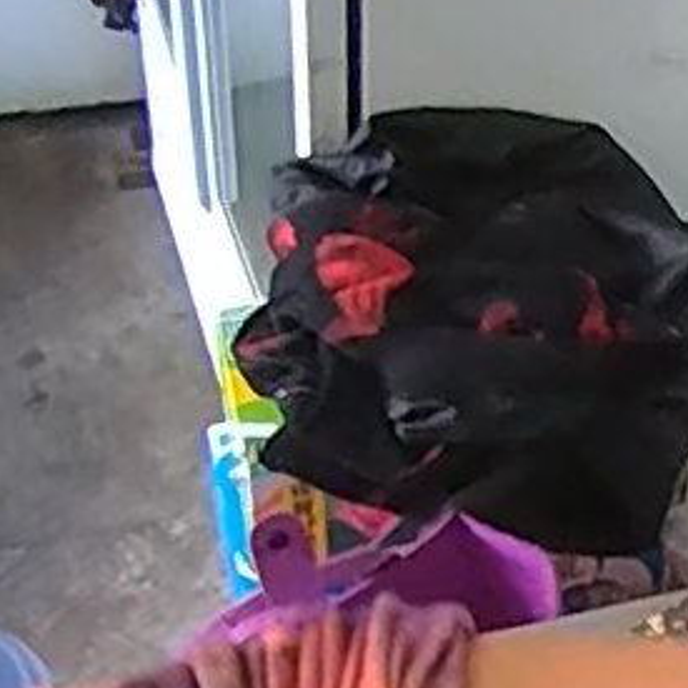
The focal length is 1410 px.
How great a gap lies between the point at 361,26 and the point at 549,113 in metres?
0.188

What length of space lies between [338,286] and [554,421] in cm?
18.3

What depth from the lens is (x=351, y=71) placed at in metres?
1.118

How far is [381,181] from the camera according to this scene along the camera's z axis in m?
1.123

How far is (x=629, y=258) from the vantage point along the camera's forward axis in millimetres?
1089

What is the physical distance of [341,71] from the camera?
3.668 ft

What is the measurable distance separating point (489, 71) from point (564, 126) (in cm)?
8.3

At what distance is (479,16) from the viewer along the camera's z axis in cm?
112.0

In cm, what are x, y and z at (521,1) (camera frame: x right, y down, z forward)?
(14.3, -27.5, 112.3)

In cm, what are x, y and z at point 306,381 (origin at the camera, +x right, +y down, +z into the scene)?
(-2.6, 2.7, 103.9)

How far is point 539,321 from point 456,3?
268 millimetres

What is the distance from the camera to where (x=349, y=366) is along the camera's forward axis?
1.014m

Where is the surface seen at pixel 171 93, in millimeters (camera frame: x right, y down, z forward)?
(-279, -409, 2344)

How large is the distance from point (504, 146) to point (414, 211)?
9.3 cm

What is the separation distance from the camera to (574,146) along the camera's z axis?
1153mm

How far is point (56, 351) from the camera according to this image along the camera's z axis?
7.230ft

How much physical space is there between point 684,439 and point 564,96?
0.325 metres

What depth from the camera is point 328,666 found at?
0.249 m
